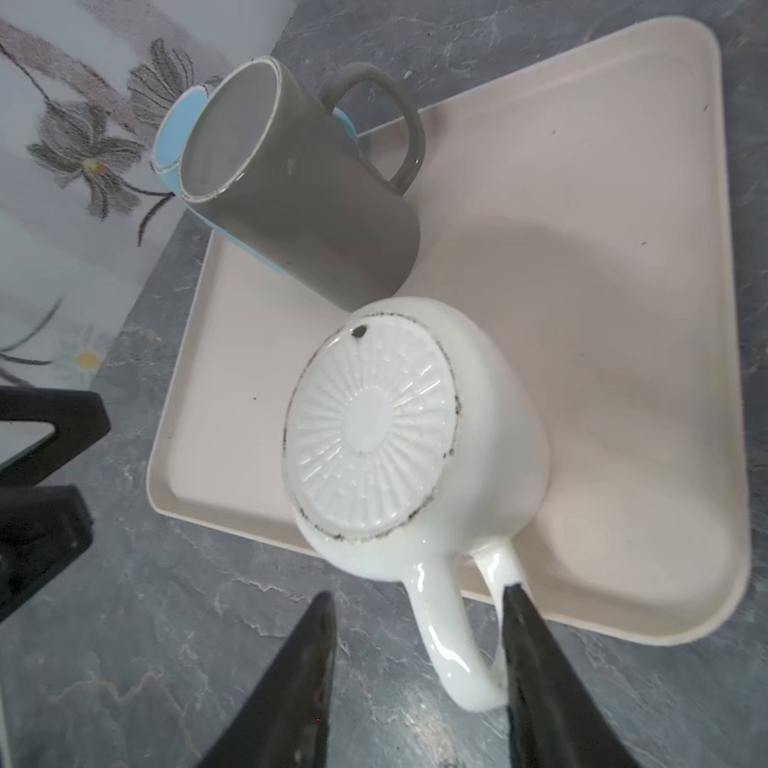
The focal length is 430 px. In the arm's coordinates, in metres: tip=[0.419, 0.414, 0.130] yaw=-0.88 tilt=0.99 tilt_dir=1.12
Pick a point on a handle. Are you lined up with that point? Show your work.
Handle: pixel (473, 681)
Going straight down, the gripper lands at: (551, 590)
Offset right in the picture ≈ -0.004 m
Offset up in the picture ≈ -0.017 m
Picture right, in the arm's axes = (cos(yaw), sin(yaw)) = (cos(-0.88), sin(-0.88)) = (0.637, -0.771)
Picture up, in the arm's axes = (-sin(yaw), cos(yaw)) = (0.771, 0.637)
Move = offset right · picture right + offset up · picture up = -0.004 · (0.637, -0.771) + (-0.017) · (0.771, 0.637) = (-0.016, -0.008) m
New position = tip + move = (0.419, 0.414) + (-0.016, -0.008) = (0.403, 0.406) m
Length of the move = √((-0.016)² + (-0.008)²) = 0.018 m
Lined up (within 0.02 m)? 0.018 < 0.02, so yes
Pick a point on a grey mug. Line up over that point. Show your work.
Grey mug: pixel (276, 177)
Going straight down, the gripper lands at: (551, 590)
Offset right in the picture ≈ -0.073 m
Offset up in the picture ≈ 0.159 m
Picture right, in the arm's axes = (cos(yaw), sin(yaw)) = (cos(-0.88), sin(-0.88)) = (0.637, -0.771)
Picture up, in the arm's axes = (-sin(yaw), cos(yaw)) = (0.771, 0.637)
Move = offset right · picture right + offset up · picture up = -0.073 · (0.637, -0.771) + 0.159 · (0.771, 0.637) = (0.076, 0.158) m
New position = tip + move = (0.419, 0.414) + (0.076, 0.158) = (0.495, 0.572) m
Length of the move = √(0.076² + 0.158²) = 0.175 m
Lined up before moving (within 0.02 m)? 0.175 ≥ 0.02, so no
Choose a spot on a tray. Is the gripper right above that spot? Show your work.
Tray: pixel (566, 196)
Going straight down, the gripper lands at: (551, 590)
Offset right in the picture ≈ 0.031 m
Offset up in the picture ≈ 0.178 m
Picture right, in the arm's axes = (cos(yaw), sin(yaw)) = (cos(-0.88), sin(-0.88)) = (0.637, -0.771)
Picture up, in the arm's axes = (-sin(yaw), cos(yaw)) = (0.771, 0.637)
Move = offset right · picture right + offset up · picture up = 0.031 · (0.637, -0.771) + 0.178 · (0.771, 0.637) = (0.157, 0.089) m
New position = tip + move = (0.419, 0.414) + (0.157, 0.089) = (0.576, 0.503) m
Length of the move = √(0.157² + 0.089²) = 0.180 m
Lined up (within 0.02 m)? 0.180 ≥ 0.02, so no
